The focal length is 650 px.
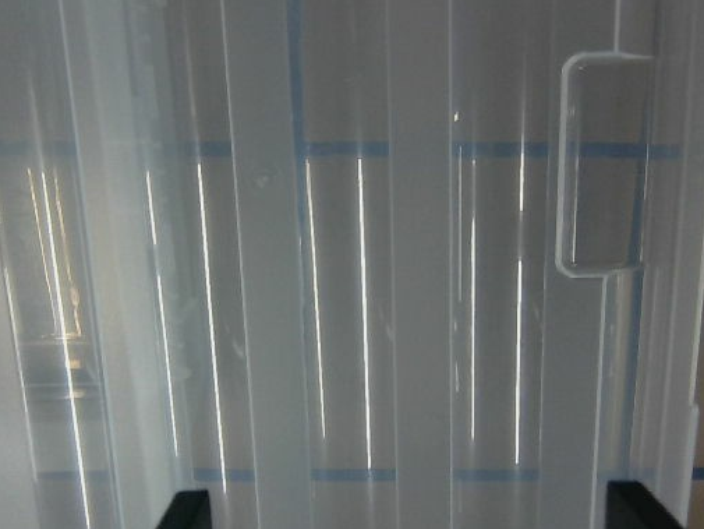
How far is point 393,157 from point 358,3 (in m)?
0.10

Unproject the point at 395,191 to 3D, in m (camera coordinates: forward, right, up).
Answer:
(0.439, 0.029, 0.049)

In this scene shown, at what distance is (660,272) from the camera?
292mm

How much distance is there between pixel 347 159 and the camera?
1.423 feet

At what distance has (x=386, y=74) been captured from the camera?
16.63 inches

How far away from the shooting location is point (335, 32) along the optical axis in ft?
1.37

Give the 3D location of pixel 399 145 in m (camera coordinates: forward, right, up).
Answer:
(0.432, 0.032, 0.079)

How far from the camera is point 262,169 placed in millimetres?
434

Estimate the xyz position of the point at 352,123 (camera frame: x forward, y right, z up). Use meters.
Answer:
(0.429, 0.000, 0.093)

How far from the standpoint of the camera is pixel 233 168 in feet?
1.42

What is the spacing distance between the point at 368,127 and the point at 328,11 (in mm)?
77

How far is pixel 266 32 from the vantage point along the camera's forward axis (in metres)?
0.42

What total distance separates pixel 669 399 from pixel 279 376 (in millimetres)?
265

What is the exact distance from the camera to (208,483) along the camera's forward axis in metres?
0.47

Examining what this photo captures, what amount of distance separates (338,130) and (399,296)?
4.80 inches

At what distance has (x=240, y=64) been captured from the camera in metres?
0.42
